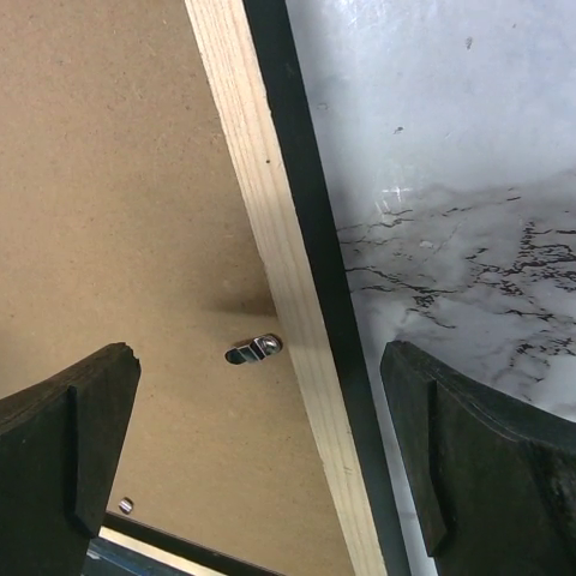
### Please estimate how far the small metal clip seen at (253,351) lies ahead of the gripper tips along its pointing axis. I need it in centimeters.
1.2 cm.

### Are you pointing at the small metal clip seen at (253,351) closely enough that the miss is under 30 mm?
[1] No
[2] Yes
2

